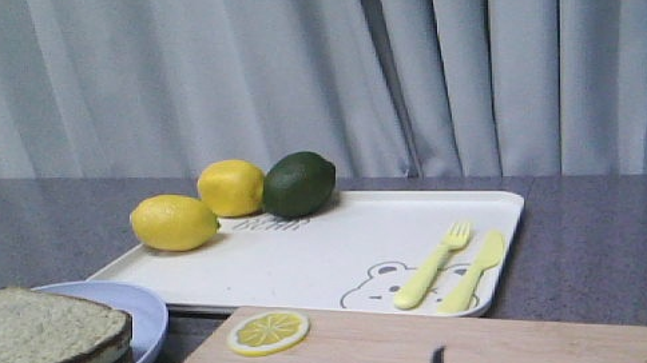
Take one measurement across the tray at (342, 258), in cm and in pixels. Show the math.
True size ~ 35.1 cm
Edges: (126, 252), (476, 252)
Size in the image = 476 - 126 = 350 px
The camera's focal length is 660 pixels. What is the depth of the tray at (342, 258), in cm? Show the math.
Depth = focal length * true size / size in the image = 660 * 35.1 / 350 = 66.2 cm
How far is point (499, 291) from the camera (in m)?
0.541
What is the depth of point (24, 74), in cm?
94.4
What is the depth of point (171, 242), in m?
0.660
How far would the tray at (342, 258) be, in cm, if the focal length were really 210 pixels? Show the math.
Depth = focal length * true size / size in the image = 210 * 35.1 / 350 = 21.1 cm
